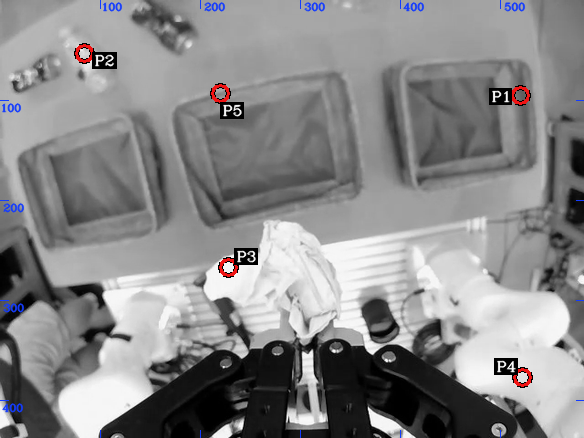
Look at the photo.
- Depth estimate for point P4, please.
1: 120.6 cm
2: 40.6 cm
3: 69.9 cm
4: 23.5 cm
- 2
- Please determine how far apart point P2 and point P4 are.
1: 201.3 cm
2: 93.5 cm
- 2
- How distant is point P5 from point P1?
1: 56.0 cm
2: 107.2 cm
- 1
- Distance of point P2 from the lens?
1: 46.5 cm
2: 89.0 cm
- 1
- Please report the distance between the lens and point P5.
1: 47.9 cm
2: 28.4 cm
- 1
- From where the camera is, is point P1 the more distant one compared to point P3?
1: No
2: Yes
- 2
